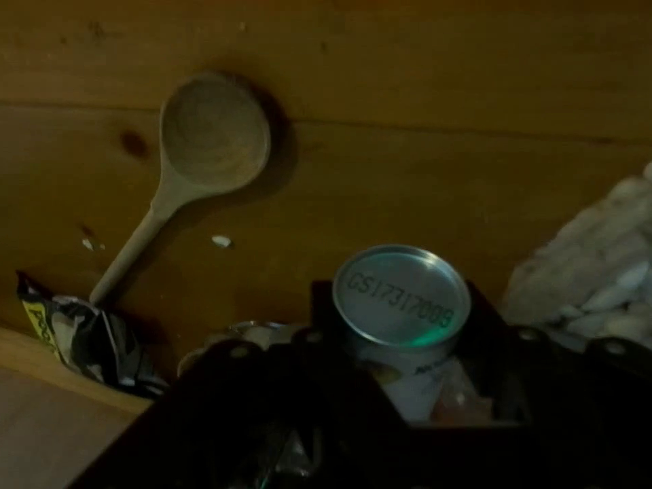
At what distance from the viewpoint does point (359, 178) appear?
0.774 feet

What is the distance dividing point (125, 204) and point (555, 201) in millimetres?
254

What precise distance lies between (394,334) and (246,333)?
202mm

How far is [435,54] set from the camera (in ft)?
0.60

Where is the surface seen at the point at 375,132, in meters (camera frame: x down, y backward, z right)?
(-0.048, -0.215, 0.021)

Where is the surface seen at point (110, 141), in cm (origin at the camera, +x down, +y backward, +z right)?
(-6.0, -28.5, -12.6)

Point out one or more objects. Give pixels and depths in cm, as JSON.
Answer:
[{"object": "white bottle", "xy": [401, 295], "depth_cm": 14.6}]

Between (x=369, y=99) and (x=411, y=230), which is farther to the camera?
(x=411, y=230)

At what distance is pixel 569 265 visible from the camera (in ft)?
0.63

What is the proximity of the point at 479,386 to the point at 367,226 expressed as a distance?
12.4 cm

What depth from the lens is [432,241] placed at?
0.25 meters

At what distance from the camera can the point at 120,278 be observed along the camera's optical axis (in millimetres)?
386

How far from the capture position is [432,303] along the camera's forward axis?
145mm

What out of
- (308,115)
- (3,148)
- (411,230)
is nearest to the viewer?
(308,115)

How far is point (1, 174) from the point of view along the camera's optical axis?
1.172ft

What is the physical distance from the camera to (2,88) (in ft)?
0.95

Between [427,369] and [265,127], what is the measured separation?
0.13 metres

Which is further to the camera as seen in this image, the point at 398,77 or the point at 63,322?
the point at 63,322
